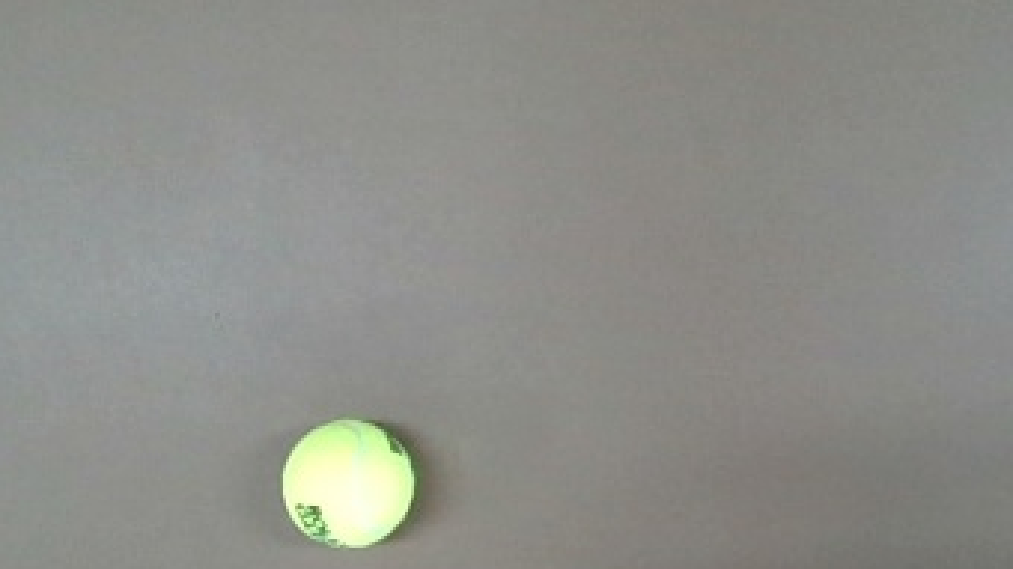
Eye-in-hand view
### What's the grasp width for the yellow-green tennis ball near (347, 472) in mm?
About 66mm

